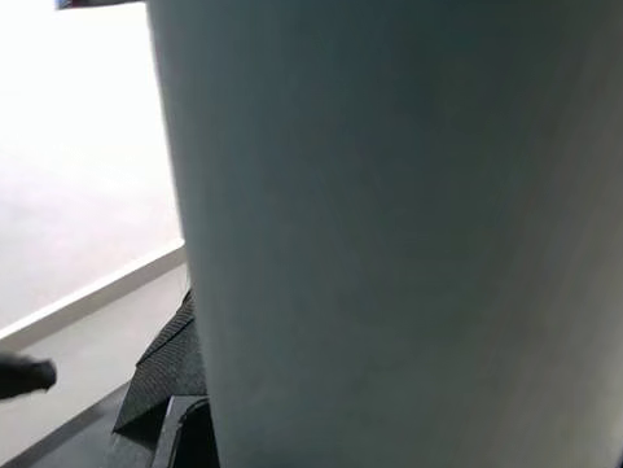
I need the actual distance from the surface at 415,147 to the surface at 474,209, not the on-screen one. 0.8 cm
Would you say the surface at 415,147 sits under 2.5 cm away from the camera? no
Let me know the depth of the surface at 474,209. 4.5 cm
